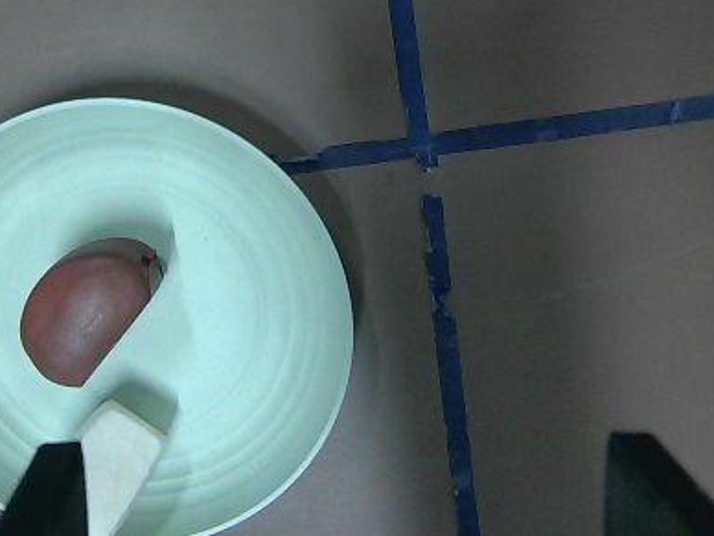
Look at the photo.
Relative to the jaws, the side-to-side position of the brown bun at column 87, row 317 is 9.1 cm to the left.
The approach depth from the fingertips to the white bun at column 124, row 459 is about 21.4 cm.
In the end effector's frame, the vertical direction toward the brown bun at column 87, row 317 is down.
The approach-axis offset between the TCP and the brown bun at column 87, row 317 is 19.1 cm.
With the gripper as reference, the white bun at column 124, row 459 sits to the left.
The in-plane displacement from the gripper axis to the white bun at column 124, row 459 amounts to 8.2 cm to the left and 10.4 cm down.
